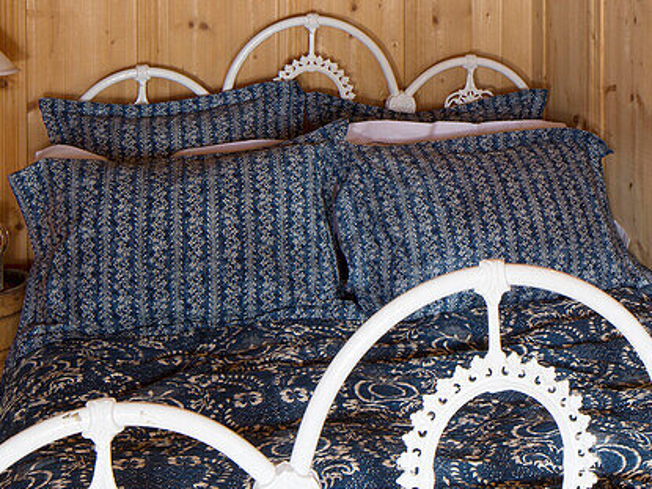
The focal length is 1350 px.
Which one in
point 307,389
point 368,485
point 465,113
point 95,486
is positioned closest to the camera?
point 95,486

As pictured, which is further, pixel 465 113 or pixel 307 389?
pixel 465 113

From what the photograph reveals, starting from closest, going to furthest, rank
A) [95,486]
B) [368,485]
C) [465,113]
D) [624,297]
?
[95,486] → [368,485] → [624,297] → [465,113]

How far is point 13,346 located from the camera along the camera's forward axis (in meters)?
3.02

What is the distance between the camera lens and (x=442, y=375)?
2621 mm

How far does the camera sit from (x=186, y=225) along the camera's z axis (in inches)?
122

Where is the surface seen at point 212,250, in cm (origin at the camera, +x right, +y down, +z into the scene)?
(-25, 1, 308)

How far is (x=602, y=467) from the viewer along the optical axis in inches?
85.9

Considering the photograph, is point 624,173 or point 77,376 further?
point 624,173

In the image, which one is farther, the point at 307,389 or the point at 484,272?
the point at 307,389

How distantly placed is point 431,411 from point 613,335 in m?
1.29

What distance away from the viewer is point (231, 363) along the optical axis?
2792 mm

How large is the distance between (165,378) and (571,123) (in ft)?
5.26

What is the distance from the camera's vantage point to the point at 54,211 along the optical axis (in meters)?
3.15

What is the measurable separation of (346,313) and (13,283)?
38.9 inches

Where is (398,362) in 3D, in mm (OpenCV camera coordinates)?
(146, 234, 2721)

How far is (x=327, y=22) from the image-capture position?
3.87 metres

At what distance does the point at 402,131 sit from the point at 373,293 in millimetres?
660

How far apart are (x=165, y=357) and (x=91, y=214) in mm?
444

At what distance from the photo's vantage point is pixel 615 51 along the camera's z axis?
3492mm

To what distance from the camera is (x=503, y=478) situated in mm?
2161

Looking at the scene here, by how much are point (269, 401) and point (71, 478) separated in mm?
467

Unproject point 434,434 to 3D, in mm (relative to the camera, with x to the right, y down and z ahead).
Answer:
(126, 219, 1576)
